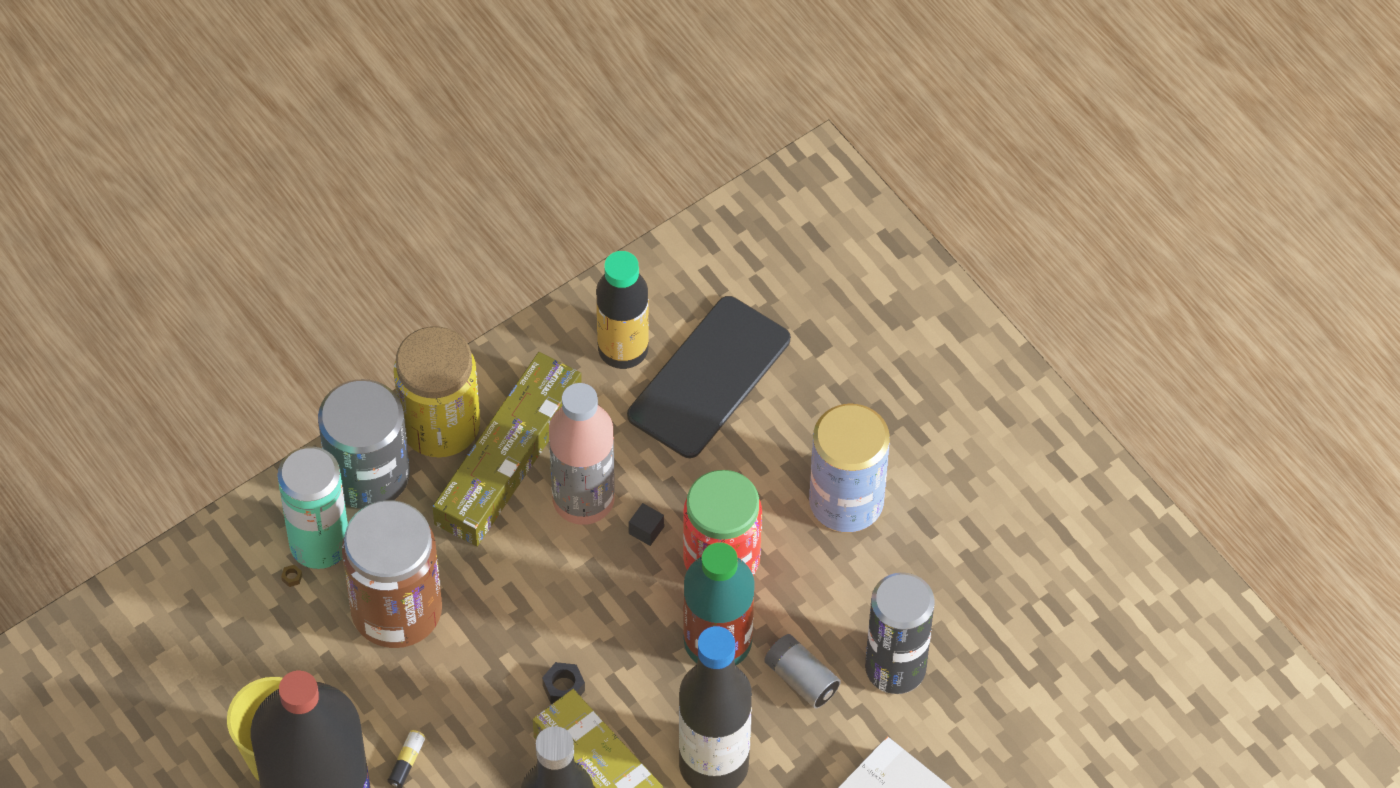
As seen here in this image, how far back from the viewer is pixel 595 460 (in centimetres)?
357.2

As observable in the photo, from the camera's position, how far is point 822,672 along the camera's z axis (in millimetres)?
3561

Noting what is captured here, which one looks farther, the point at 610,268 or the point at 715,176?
the point at 715,176

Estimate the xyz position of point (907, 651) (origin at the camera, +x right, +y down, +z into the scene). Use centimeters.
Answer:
(17.5, 21.7, 351.1)

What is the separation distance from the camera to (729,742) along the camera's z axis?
11.325 ft

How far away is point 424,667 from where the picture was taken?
3597 millimetres

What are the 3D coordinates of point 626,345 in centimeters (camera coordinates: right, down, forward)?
(-6.6, -4.3, 371.0)

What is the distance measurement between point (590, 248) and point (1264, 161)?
81.1 cm

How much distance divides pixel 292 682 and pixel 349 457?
384mm

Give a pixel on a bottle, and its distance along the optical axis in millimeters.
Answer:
(581, 457), 3560 millimeters

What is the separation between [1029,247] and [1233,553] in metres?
0.458

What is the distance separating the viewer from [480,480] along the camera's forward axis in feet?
11.966

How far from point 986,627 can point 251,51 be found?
1723 mm

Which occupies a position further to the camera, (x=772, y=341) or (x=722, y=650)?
(x=772, y=341)

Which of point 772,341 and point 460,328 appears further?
point 460,328

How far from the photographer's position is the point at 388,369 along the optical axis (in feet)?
15.753

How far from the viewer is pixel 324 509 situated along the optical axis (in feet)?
11.646

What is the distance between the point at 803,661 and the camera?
11.696 ft
